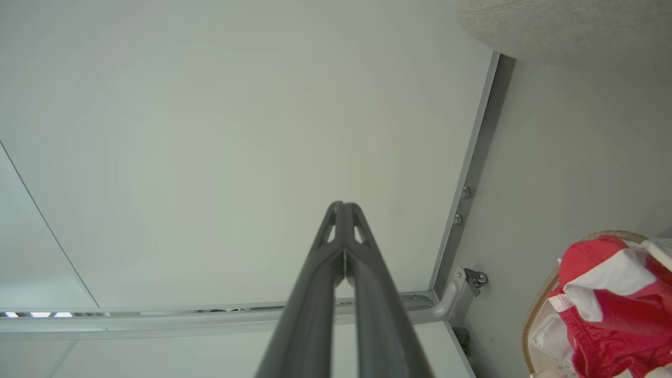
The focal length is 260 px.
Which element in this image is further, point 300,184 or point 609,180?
point 300,184

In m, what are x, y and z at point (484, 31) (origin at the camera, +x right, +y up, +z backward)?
(0.164, 0.173, -0.276)

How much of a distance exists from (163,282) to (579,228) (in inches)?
43.45

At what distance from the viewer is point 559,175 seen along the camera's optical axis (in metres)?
0.505

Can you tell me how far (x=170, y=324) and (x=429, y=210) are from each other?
0.875m

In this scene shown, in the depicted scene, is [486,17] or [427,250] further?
[427,250]

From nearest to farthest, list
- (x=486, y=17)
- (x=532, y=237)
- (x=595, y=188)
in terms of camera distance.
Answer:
1. (x=486, y=17)
2. (x=595, y=188)
3. (x=532, y=237)

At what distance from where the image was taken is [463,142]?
0.680 m

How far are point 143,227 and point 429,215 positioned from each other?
32.89 inches

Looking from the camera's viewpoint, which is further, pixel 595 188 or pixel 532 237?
pixel 532 237

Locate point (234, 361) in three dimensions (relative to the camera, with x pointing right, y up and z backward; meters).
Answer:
(-0.280, -0.484, -0.700)

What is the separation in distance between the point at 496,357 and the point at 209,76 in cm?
103.1

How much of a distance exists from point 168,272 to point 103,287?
23.5cm

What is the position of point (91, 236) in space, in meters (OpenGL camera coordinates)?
(-0.700, -0.139, -0.704)

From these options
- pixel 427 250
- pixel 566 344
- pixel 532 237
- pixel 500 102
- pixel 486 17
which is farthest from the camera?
pixel 427 250

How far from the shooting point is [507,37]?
253mm

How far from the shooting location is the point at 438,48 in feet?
1.863

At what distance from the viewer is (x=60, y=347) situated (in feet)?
2.273

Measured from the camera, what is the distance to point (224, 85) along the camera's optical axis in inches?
22.56

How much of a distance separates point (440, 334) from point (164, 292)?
903mm

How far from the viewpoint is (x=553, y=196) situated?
0.519 metres

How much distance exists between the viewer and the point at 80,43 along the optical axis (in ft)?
1.629

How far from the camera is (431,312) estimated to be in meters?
0.806
